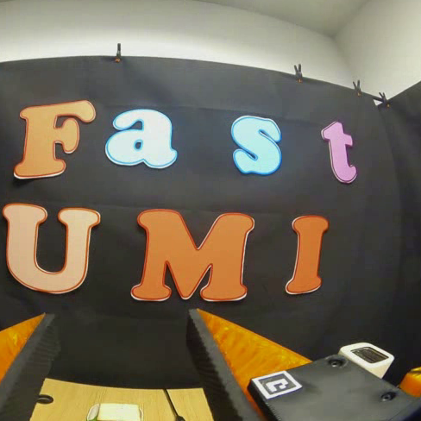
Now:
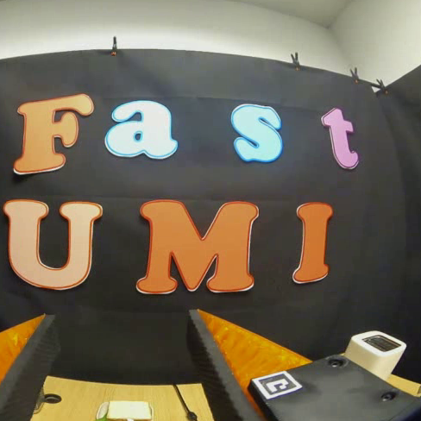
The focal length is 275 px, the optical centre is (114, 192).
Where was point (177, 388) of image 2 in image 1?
[167, 393]
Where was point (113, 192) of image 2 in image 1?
[111, 200]
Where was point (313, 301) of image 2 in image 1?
[306, 311]
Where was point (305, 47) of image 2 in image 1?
[309, 58]
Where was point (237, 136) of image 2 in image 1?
[236, 148]
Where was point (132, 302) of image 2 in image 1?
[126, 308]
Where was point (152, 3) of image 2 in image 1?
[158, 9]
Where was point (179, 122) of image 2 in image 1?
[180, 132]
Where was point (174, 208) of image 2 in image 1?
[171, 217]
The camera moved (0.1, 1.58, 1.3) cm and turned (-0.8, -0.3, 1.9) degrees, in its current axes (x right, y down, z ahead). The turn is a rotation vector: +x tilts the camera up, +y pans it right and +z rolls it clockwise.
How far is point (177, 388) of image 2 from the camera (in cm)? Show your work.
Match in image 1: (167, 393)
Lens distortion: too large to triangulate
Depth by eye ≈ 62.3 cm
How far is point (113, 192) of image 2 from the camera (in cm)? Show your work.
Match in image 1: (111, 200)
Lens distortion: small
Without the rotation = (111, 200) rotated by (0.8, 0.3, -1.9) degrees = (113, 196)
Shift in y = 196 − 192 = 4 px, too small to triangulate
Depth by eye ≈ 85.3 cm
